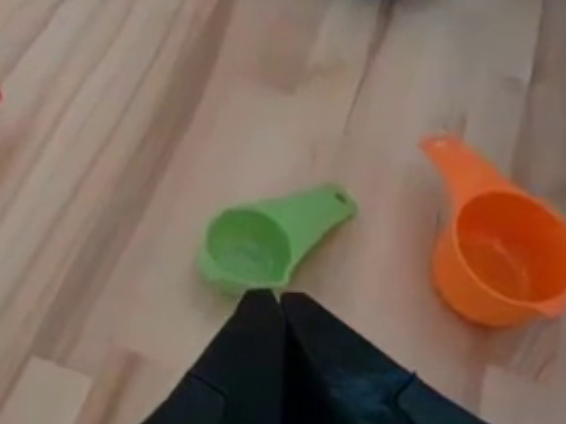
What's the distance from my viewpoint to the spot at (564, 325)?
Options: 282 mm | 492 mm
492 mm
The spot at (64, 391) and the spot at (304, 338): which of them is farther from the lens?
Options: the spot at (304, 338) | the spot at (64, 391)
the spot at (64, 391)
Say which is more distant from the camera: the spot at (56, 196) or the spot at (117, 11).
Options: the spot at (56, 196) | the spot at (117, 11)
the spot at (117, 11)
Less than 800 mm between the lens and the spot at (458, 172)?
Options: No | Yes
Yes
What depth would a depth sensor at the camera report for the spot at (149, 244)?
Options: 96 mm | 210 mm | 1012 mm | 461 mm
461 mm
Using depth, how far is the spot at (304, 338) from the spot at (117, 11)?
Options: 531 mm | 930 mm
531 mm
